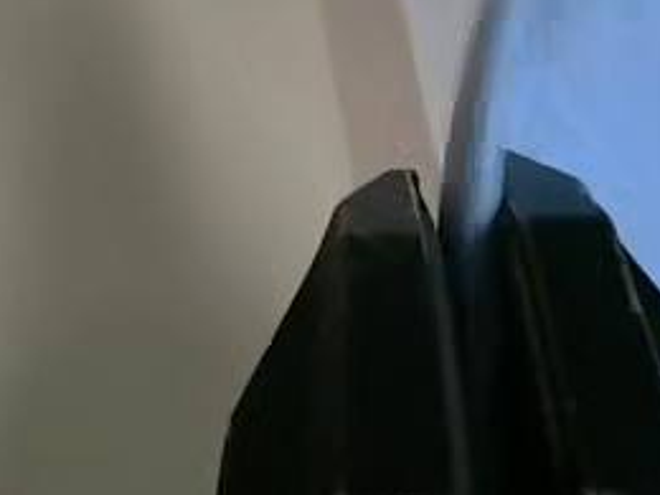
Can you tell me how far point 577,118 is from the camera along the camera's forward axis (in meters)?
0.11

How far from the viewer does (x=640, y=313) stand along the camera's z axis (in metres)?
0.07

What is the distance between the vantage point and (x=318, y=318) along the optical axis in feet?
0.24

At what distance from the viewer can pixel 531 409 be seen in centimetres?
6.6

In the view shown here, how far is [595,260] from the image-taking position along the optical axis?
0.07 m

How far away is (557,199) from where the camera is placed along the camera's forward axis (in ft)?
0.26

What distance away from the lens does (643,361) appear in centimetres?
6.7

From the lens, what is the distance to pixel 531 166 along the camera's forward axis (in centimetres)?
8.2

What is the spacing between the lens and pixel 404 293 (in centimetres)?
7.1

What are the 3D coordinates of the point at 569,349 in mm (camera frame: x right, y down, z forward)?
(16, 7, 67)
